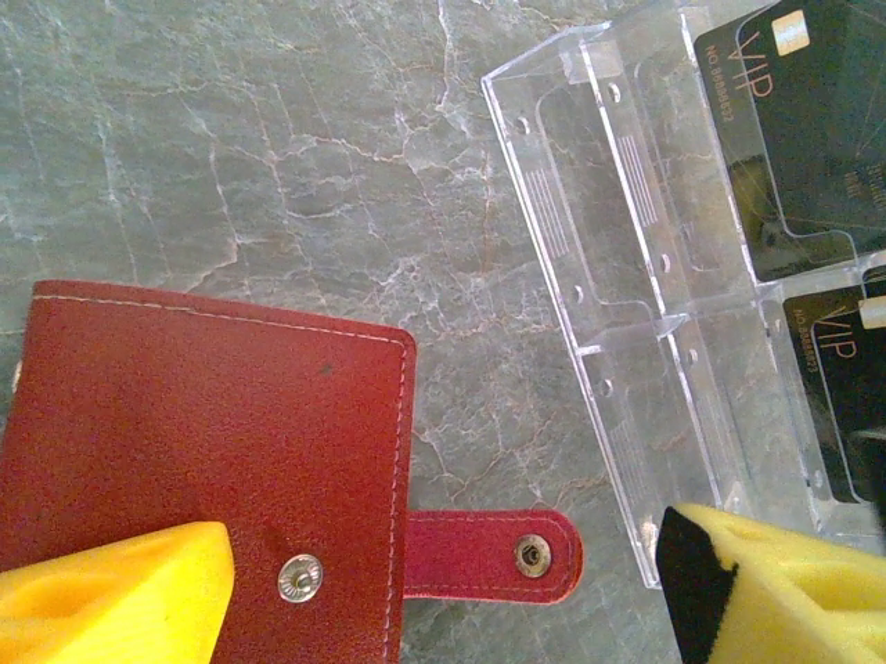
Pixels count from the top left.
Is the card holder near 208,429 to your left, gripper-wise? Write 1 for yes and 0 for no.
1
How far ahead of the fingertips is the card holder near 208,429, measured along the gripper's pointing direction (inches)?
Roughly 0.4 in ahead of the tips.
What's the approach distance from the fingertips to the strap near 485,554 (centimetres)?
About 1.5 cm, forward only.
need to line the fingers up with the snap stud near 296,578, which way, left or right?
Should be left.
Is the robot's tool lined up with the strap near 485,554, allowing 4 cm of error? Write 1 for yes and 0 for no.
1
